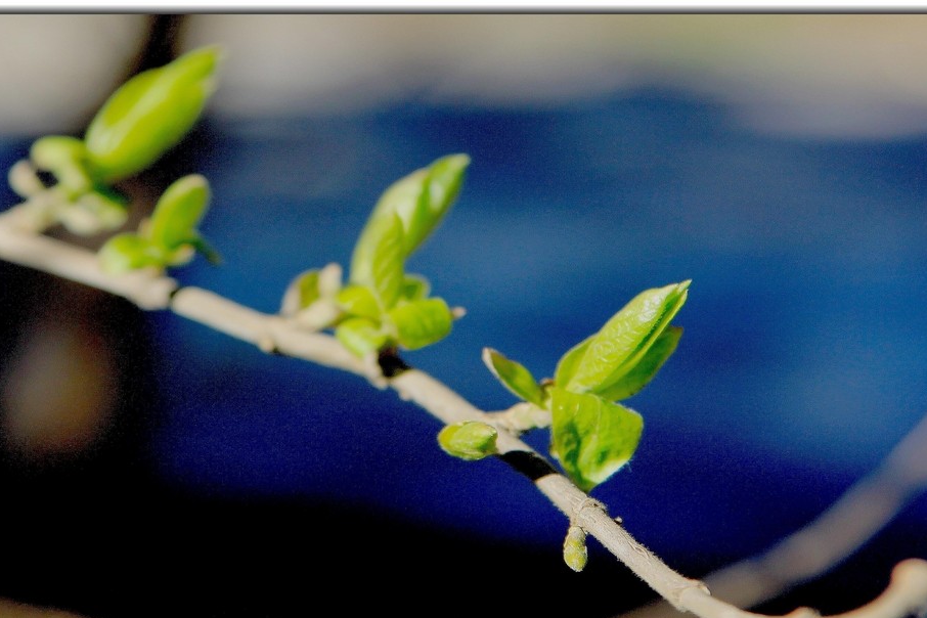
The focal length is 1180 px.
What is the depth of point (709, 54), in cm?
37.0
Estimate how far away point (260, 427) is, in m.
0.307
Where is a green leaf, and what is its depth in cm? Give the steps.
Location: (149, 115)
Edge pixels: (92, 169), (219, 51)
Apparent size = sqrt((219 - 92)^2 + (169 - 51)^2) = 173 px
Real size: about 2.1 cm
Depth = focal length * real size / apparent size = 1180 * 2.1 / 173 = 14.3 cm
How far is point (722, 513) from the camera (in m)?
0.296
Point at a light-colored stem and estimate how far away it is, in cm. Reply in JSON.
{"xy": [450, 412], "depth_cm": 12.9}
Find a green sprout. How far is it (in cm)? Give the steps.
Location: (118, 143)
Edge pixels: (46, 209), (218, 53)
Apparent size = sqrt((218 - 46)^2 + (209 - 53)^2) = 232 px
Real size: about 2.9 cm
Depth = focal length * real size / apparent size = 1180 * 2.9 / 232 = 14.8 cm
